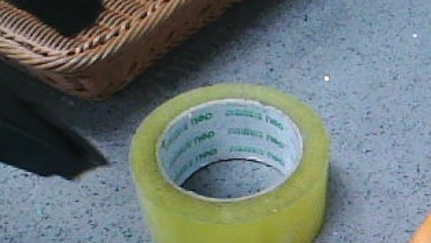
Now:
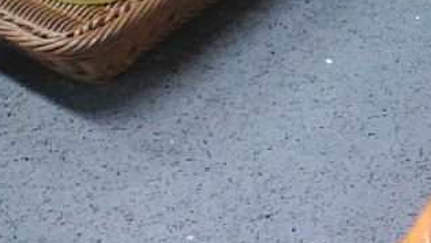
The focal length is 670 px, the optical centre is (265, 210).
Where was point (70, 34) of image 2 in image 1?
[70, 52]
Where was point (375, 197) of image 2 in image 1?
[373, 213]
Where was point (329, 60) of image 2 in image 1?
[327, 78]
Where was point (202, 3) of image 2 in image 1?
[201, 21]
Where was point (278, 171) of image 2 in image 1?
hidden
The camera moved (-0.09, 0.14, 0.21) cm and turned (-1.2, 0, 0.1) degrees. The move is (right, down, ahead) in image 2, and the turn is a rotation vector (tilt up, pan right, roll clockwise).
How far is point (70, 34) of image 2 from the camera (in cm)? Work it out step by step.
In image 1: (70, 52)
Lens distortion: small
Without the rotation = (70, 52) rotated by (1.2, 0, -0.1) degrees = (69, 37)
Disparity in y = 37 - 34 = 3 px, too small to triangulate
Estimated depth ~ 39.7 cm
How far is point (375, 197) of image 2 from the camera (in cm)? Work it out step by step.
In image 1: (373, 213)
Lens distortion: small
Without the rotation = (373, 213) rotated by (1.2, 0, -0.1) degrees = (373, 199)
Disparity in x = 373 - 375 = -2 px, too small to triangulate
Estimated depth ~ 39.6 cm
